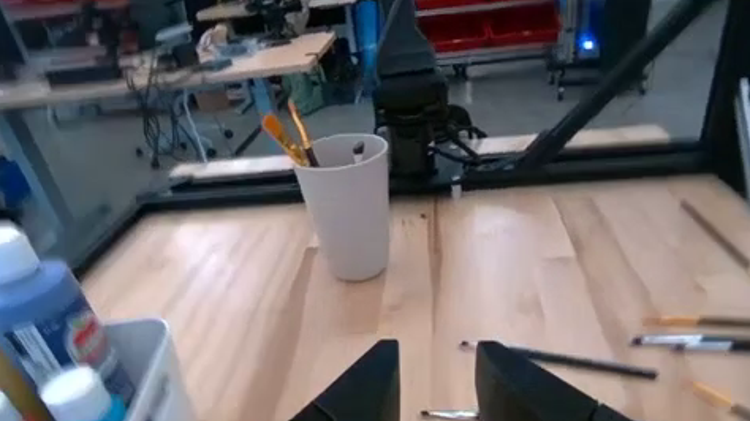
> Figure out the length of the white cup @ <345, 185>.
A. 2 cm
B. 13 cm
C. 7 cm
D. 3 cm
B. 13 cm
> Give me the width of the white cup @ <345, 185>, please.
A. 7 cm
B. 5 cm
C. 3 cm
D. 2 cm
A. 7 cm
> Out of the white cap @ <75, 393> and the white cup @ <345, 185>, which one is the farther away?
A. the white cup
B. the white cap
A. the white cup
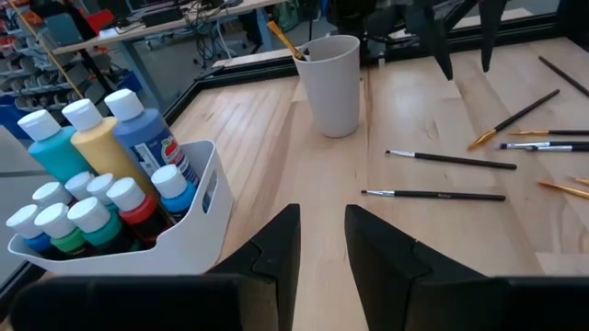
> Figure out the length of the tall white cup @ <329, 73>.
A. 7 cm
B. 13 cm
B. 13 cm
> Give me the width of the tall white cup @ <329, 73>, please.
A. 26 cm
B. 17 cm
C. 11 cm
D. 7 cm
D. 7 cm
